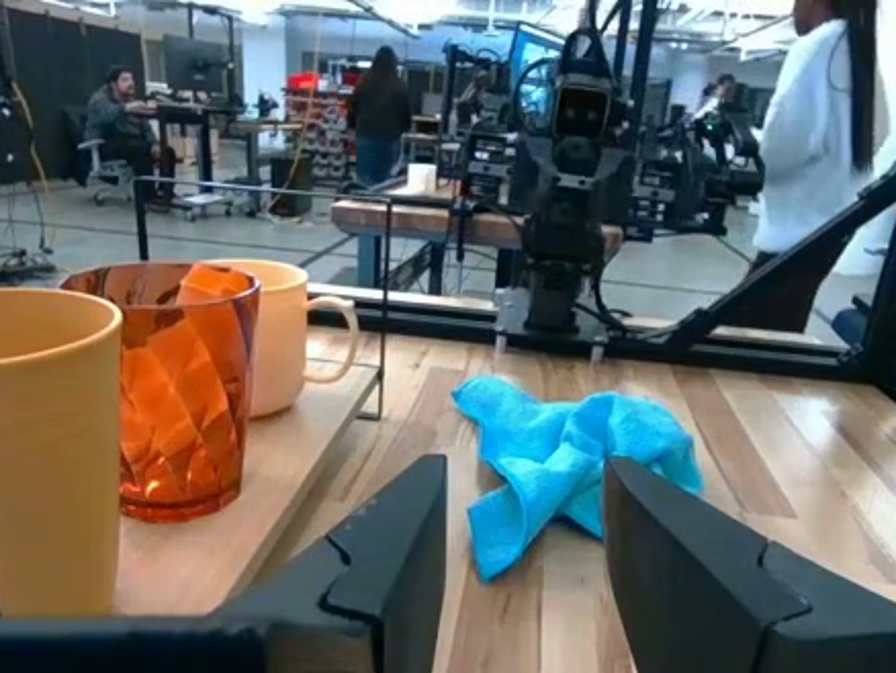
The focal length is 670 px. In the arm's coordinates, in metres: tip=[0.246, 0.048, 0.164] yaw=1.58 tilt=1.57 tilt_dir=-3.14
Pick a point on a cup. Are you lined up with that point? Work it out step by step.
Cup: at (35, 375)
Going straight down, the gripper lands: below the image
Gap right in the image ~ -0.140 m
Gap up in the image ~ 0.087 m
Image right, in the arm's axes = (cos(yaw), sin(yaw)) = (cos(1.58), sin(1.58)) = (-0.009, 1.000)
Image up, in the arm's axes = (-sin(yaw), cos(yaw)) = (-1.000, -0.009)
Move = gap right * image right + gap up * image up = -0.140 * (-0.009, 1.000) + 0.087 * (-1.000, -0.009) = (-0.086, -0.141) m
Goal = tip + move = (0.246, 0.048) + (-0.086, -0.141) = (0.160, -0.093) m
Distance to move = sqrt((-0.086)**2 + (-0.141)**2) = 0.165 m
Lined up (within 0.02 m)? 0.165 >= 0.02, so no
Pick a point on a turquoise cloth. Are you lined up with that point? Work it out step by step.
Turquoise cloth: at (549, 442)
Going straight down, the gripper lands: below the image
Gap right in the image ~ 0.054 m
Gap up in the image ~ 0.341 m
Image right, in the arm's axes = (cos(yaw), sin(yaw)) = (cos(1.58), sin(1.58)) = (-0.009, 1.000)
Image up, in the arm's axes = (-sin(yaw), cos(yaw)) = (-1.000, -0.009)
Move = gap right * image right + gap up * image up = 0.054 * (-0.009, 1.000) + 0.341 * (-1.000, -0.009) = (-0.341, 0.051) m
Goal = tip + move = (0.246, 0.048) + (-0.341, 0.051) = (-0.095, 0.099) m
Distance to move = sqrt((-0.341)**2 + 0.051**2) = 0.345 m
Lined up (within 0.02 m)? 0.345 >= 0.02, so no
